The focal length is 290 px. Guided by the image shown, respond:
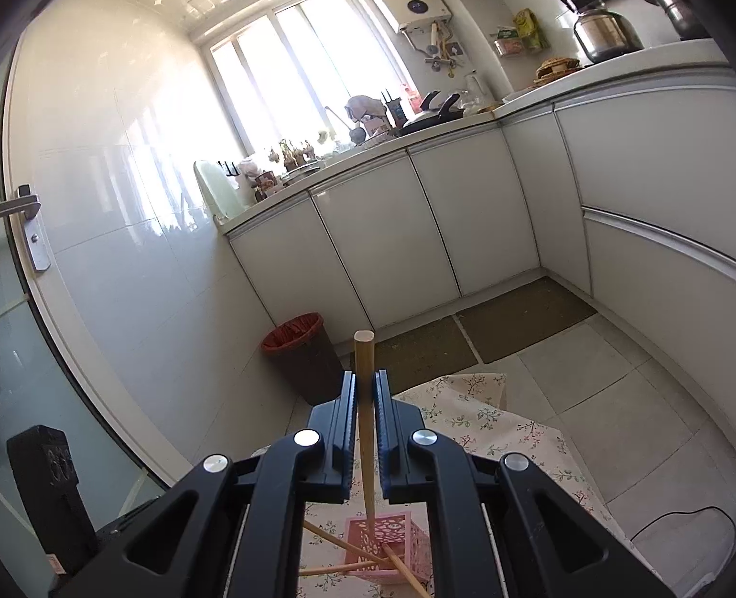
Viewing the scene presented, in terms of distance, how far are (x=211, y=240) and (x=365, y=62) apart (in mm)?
1379

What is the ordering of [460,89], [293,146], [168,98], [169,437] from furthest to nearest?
[293,146]
[460,89]
[168,98]
[169,437]

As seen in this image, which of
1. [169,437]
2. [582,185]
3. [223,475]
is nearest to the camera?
[223,475]

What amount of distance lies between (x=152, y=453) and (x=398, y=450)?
0.55 m

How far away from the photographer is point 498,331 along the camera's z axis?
103.4 cm

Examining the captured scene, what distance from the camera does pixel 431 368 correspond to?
102.0 centimetres

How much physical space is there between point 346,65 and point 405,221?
1187mm

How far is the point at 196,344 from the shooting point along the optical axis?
75.5 centimetres

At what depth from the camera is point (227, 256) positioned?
108.2 cm

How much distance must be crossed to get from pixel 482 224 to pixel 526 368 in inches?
23.12

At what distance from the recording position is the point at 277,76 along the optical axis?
1.39m

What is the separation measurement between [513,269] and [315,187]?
88.5 cm

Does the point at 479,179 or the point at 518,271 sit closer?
the point at 479,179

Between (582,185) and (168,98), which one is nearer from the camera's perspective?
(582,185)

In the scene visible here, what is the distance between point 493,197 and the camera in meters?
1.04

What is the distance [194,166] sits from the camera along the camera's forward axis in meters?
1.00

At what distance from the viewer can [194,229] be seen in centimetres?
91.4

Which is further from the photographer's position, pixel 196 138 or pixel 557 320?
pixel 196 138

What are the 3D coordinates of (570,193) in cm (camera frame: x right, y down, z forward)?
(62.2, -33.0, 70.8)

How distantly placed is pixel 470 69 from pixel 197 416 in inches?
78.60

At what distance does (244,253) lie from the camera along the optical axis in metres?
1.14

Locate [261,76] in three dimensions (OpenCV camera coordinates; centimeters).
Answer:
(-67.6, -143.1, 139.0)

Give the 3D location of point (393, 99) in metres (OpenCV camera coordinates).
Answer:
(0.144, -1.122, 1.377)
